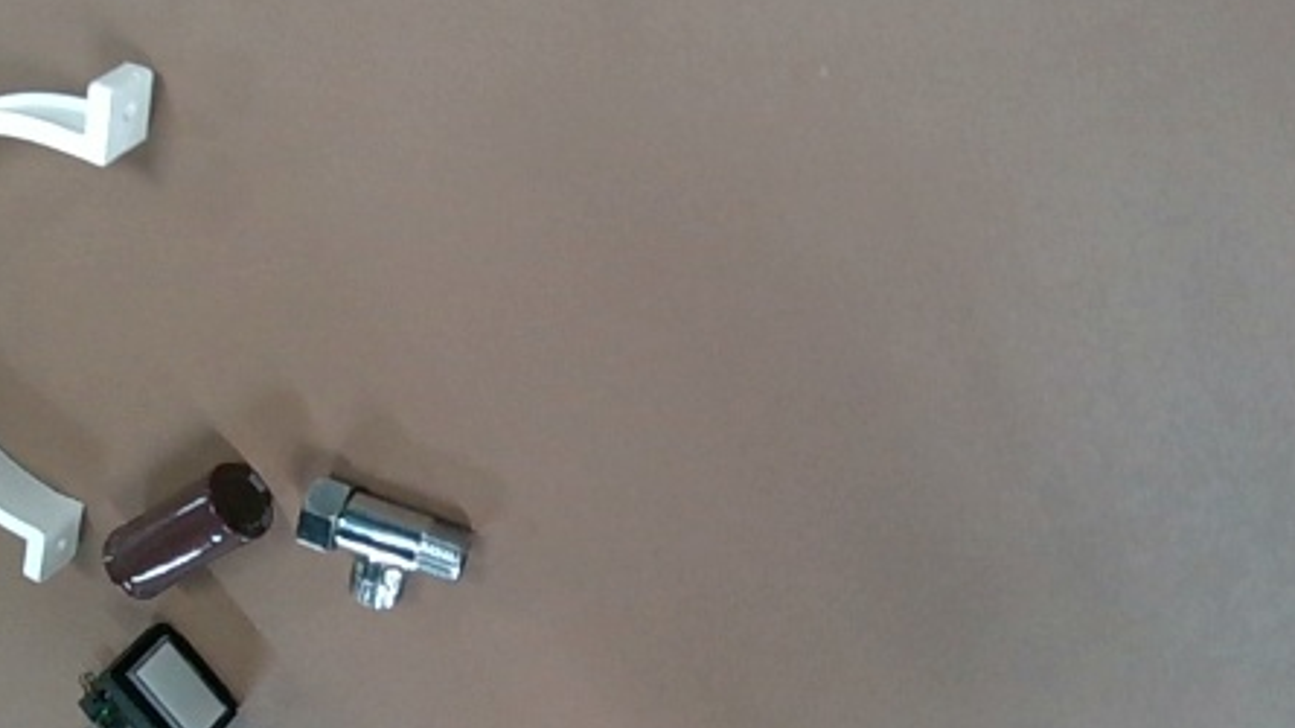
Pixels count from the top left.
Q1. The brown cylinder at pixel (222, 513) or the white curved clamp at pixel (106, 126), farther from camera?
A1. Probably the brown cylinder.

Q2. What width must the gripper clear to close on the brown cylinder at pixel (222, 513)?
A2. Maybe 2.7 cm.

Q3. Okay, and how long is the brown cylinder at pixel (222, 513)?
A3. Maybe 6.7 cm.

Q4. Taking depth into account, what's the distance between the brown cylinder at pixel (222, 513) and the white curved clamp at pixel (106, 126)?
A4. 13.1 cm or so.

